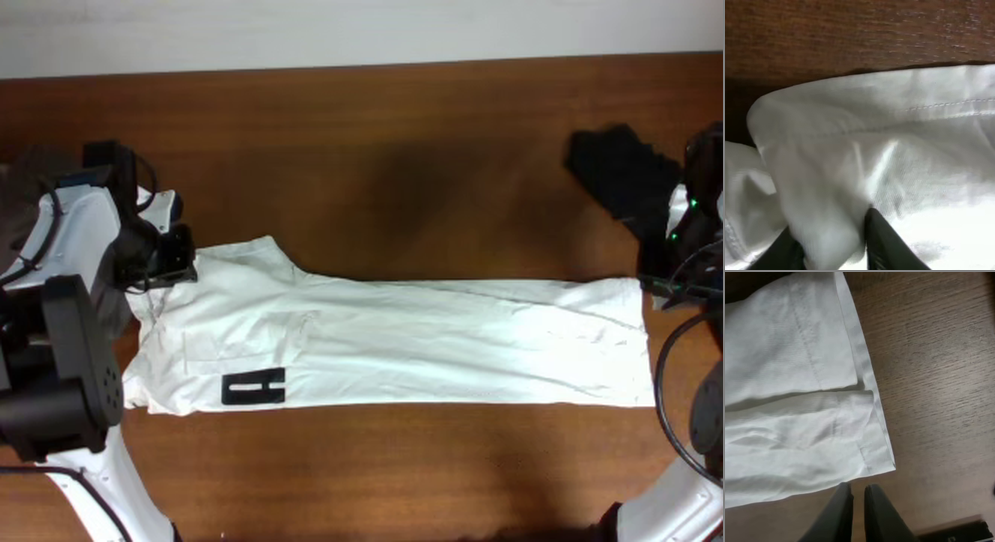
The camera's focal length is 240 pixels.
(1) What is the forward (approach-axis) distance from the jaw tips to the white cloth located at (939, 135)? Use metres. Leave out the unit.
Solution: 0.023
(2) In this camera frame, is the white cloth located at (939, 135) above or below where the gripper is pointing, i.e. should it move up or down?
Solution: up
(3) is the gripper right of the white cloth located at (939, 135)
(yes/no)
Solution: No.
